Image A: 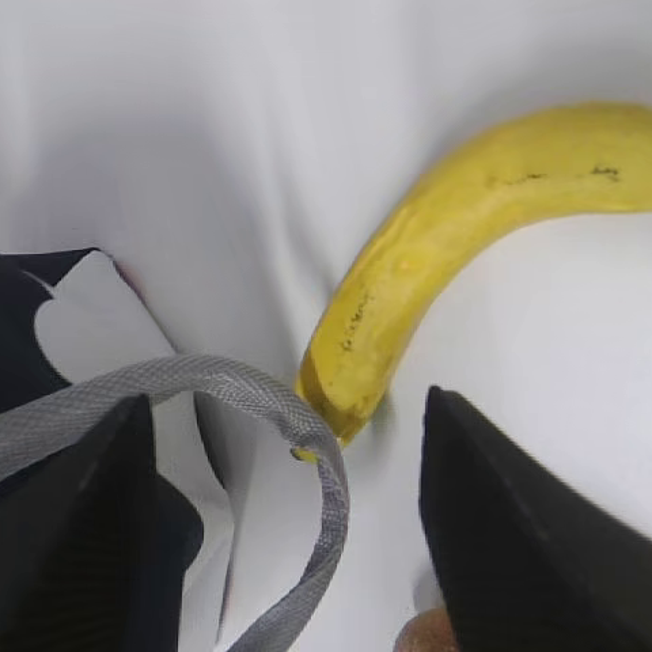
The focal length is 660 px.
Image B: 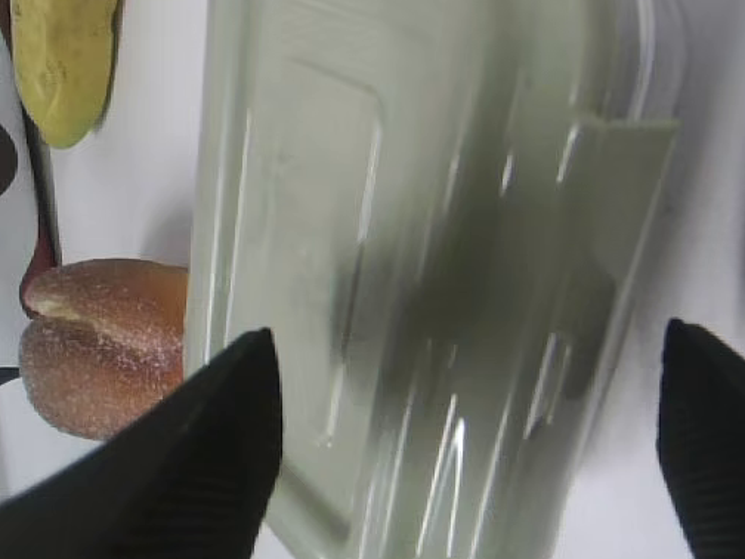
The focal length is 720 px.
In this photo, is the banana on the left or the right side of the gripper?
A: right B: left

B

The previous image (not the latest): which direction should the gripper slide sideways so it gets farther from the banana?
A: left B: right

A

